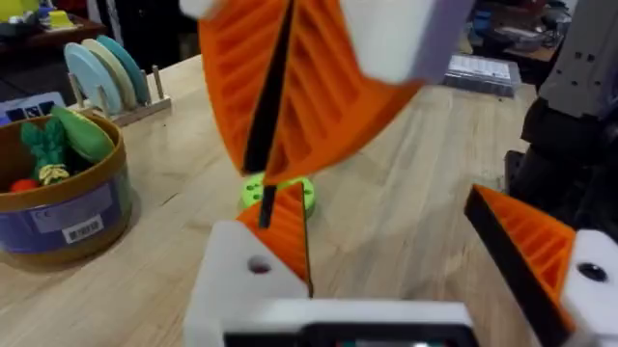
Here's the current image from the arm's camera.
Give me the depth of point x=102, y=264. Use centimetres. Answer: 34.3 cm
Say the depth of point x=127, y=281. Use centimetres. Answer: 32.9 cm
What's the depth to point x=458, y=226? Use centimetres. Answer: 42.0 cm
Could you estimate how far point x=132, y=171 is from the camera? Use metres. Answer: 0.468 m
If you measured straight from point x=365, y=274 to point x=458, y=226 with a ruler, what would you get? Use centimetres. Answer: 14.4 cm
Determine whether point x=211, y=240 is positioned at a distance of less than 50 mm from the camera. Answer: No
